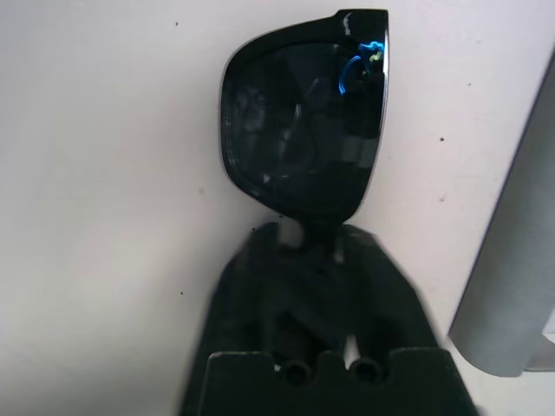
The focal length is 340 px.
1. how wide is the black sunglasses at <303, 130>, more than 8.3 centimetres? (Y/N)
N
